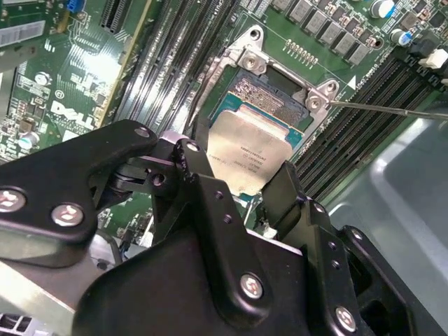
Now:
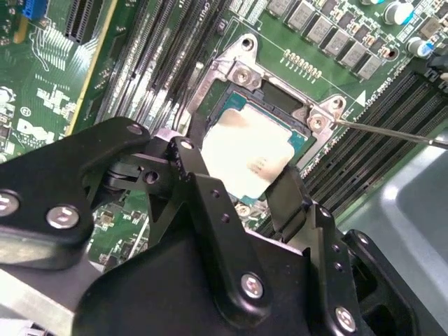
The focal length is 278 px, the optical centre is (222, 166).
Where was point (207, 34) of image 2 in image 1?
[221, 26]
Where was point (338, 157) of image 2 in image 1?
[332, 134]
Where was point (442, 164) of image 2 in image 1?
[423, 142]
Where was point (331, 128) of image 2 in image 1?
[326, 108]
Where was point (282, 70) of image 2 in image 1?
[284, 57]
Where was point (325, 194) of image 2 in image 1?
[321, 170]
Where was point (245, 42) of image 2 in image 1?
[253, 33]
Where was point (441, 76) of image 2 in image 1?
[418, 62]
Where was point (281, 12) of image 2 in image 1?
[283, 7]
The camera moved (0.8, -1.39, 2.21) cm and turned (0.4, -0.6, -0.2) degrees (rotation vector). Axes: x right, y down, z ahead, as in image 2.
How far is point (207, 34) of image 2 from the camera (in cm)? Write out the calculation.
Same point in image 1: (221, 26)
Lens distortion: small
Without the rotation = (221, 26) rotated by (-0.4, 0.6, 0.2) degrees = (224, 28)
Parallax in x = 224 − 207 = 17 px
Pixels from centre = 224 − 222 = 2 px
Depth = (focal length × move right − pixels from centre × move ahead) ÷ parallax = (278 × 0.8 − 2 × 2.21) ÷ 17 = (222.4 − 4.42) ÷ 17 = 217.98 ÷ 17 = 12.8 cm
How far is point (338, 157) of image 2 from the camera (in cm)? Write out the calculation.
Same point in image 1: (332, 134)
Lens distortion: small
Without the rotation = (332, 134) rotated by (-0.4, 0.6, 0.2) degrees = (335, 136)
Parallax in y = 136 − 157 = -21 px
Pixels from centre = 136 − 166 = -30 px
Depth = (focal length × move down − pixels from centre × move ahead) ÷ parallax = (278 × (-1.39) − (-30) × 2.21) ÷ (-21) = (-386.42 − (-66.3)) ÷ (-21) = -320.12 ÷ (-21) = 15.2 cm
